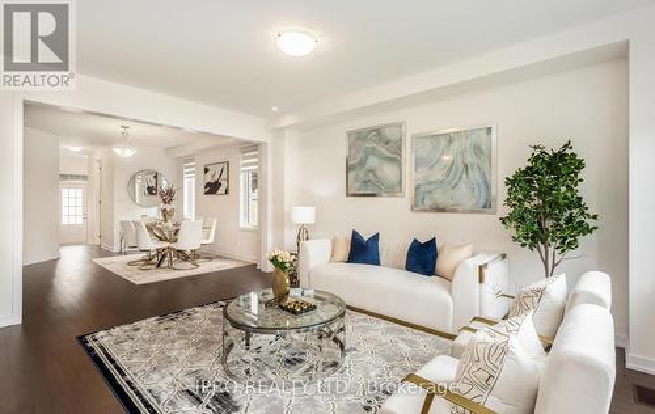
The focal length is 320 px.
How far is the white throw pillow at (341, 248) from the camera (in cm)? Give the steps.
Opposite edges: (342, 235), (339, 262)
Real size ≈ 38.5 cm
Apparent size = √((342 − 339)² + (262 − 235)²) = 27 px
Distance = focal length × real size ÷ apparent size = 320 × 38.5 ÷ 27 = 456.3 cm
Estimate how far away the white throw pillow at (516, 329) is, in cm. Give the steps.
Opposite edges: (522, 314), (539, 359)
Real size ≈ 21.6 cm
Apparent size = √((539 − 522)² + (359 − 314)²) = 48 px
Distance = focal length × real size ÷ apparent size = 320 × 21.6 ÷ 48 = 144.0 cm
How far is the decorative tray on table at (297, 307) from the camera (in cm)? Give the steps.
Opposite edges: (283, 301), (314, 310)
Real size ≈ 26.5 cm
Apparent size = √((314 − 283)² + (310 − 301)²) = 32 px
Distance = focal length × real size ÷ apparent size = 320 × 26.5 ÷ 32 = 265.0 cm
